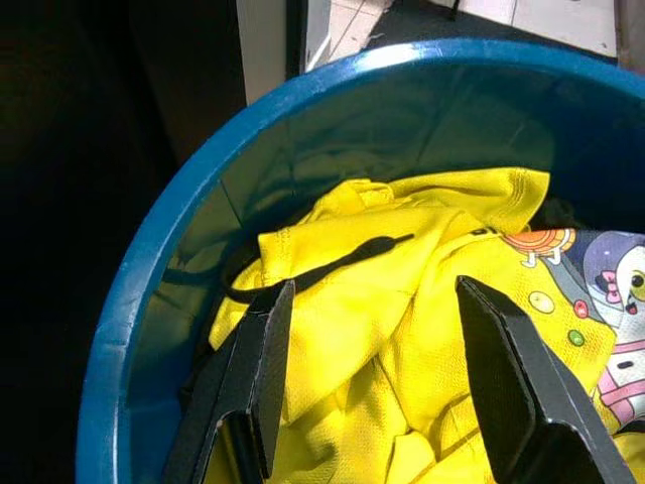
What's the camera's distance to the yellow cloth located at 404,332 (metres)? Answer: roughly 0.193 metres
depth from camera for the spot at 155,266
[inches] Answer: roughly 5.4 inches
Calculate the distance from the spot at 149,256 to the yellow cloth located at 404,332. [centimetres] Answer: roughly 11.8 centimetres
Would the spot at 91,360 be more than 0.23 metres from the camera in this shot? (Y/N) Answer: N
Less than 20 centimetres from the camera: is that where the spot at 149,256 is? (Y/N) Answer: Y
